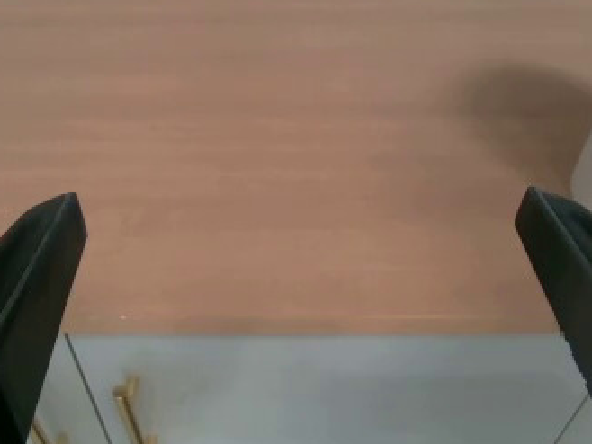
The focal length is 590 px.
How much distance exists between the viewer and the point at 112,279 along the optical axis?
1.240 feet

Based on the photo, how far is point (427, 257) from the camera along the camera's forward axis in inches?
15.73

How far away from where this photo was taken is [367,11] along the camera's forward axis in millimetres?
711

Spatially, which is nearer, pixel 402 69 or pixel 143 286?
pixel 143 286

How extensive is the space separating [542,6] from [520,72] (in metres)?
0.191

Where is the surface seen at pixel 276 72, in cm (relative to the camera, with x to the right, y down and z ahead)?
(-2.2, -15.1, 58.9)

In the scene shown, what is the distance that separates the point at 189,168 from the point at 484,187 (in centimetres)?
23.5

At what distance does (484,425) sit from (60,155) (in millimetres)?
418

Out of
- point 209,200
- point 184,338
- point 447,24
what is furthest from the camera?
point 447,24

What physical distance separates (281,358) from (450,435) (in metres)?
0.195

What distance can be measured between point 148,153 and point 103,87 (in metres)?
0.128

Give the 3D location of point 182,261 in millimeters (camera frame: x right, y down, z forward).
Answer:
(-79, 27, 392)

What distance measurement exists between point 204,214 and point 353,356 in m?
0.150

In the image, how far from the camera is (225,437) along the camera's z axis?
0.465 metres

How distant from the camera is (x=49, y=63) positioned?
59.9cm

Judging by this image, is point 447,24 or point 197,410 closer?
point 197,410

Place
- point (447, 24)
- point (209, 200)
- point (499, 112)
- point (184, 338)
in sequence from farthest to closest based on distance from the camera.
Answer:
point (447, 24)
point (499, 112)
point (209, 200)
point (184, 338)

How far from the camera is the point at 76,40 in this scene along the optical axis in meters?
0.643

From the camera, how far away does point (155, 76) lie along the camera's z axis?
1.911ft

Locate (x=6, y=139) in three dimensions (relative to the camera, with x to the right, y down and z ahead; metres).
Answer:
(-0.259, -0.074, 0.496)

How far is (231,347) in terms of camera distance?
1.200ft

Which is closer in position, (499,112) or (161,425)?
(161,425)

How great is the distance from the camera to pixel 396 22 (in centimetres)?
69.0
